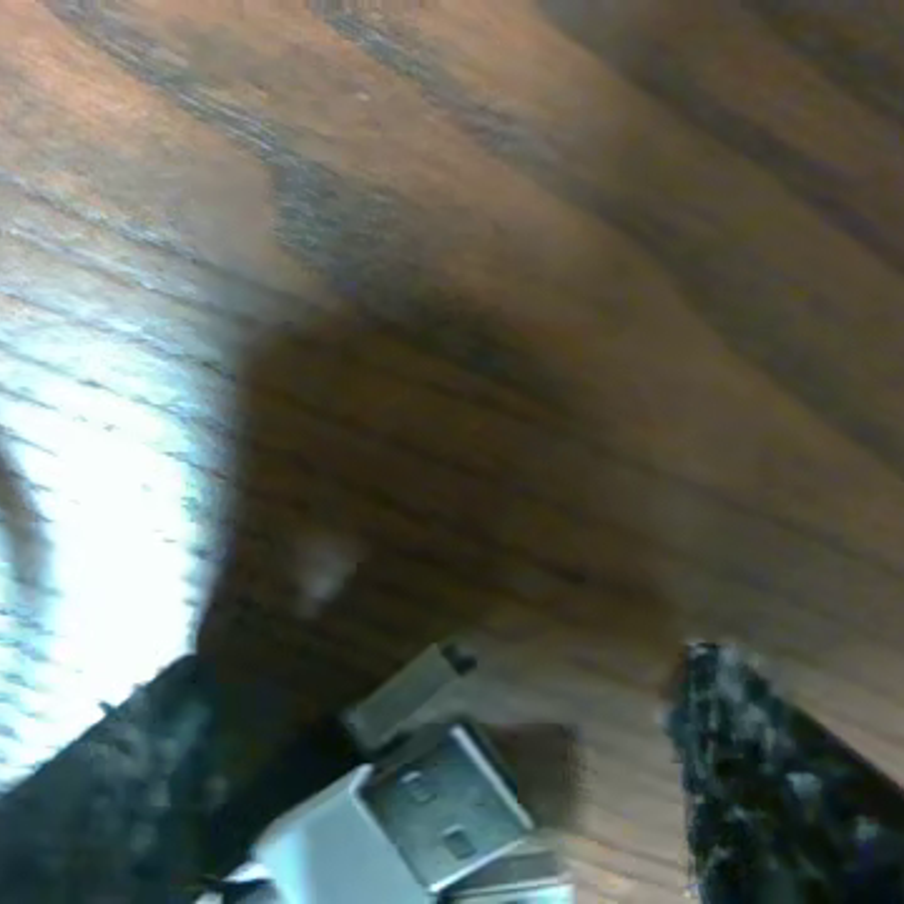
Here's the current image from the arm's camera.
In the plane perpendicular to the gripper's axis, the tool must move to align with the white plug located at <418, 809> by 0.0 in left and 0.4 in down.
